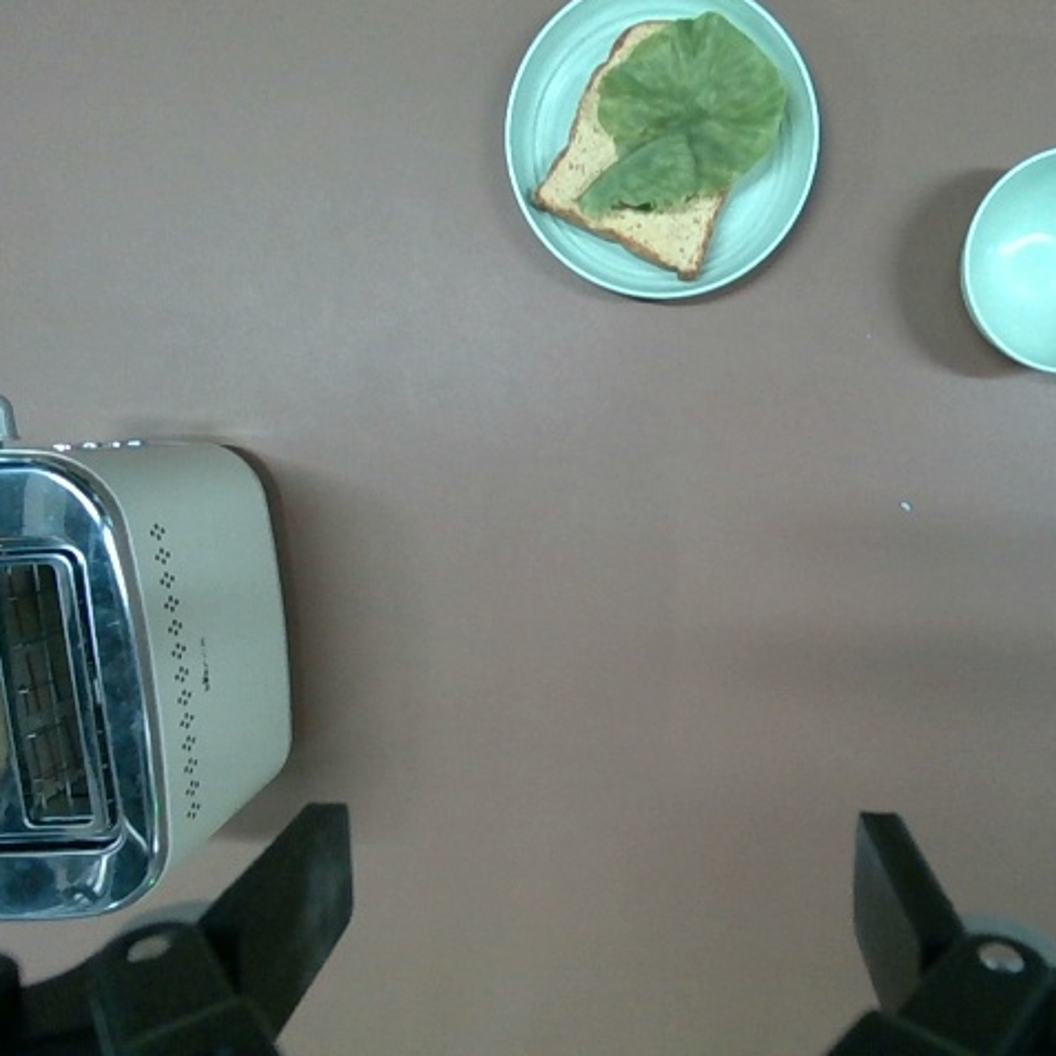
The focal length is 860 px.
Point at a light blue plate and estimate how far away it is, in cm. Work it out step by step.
Position in the image: (570, 49)
Edges: (505, 146), (818, 146)
Size in pixels = 818 - 505 = 313 px
Physical size: about 20.0 cm
Depth = focal length * physical size / size in pixels = 860 * 20.0 / 313 = 55.0 cm
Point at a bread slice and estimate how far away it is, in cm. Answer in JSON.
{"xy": [667, 237], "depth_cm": 55.0}
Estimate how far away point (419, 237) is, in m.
0.57
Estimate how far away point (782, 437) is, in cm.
58.8
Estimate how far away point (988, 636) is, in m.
0.60
